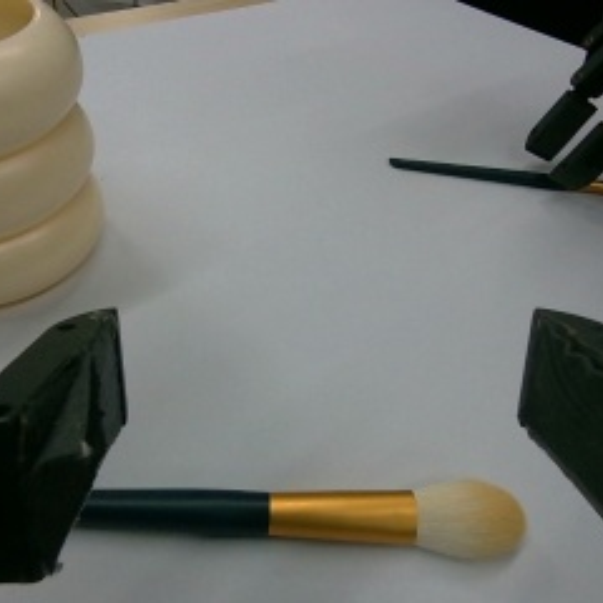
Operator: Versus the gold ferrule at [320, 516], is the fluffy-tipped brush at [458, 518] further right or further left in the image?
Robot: right
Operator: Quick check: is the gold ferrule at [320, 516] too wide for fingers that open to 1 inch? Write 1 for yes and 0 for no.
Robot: 0
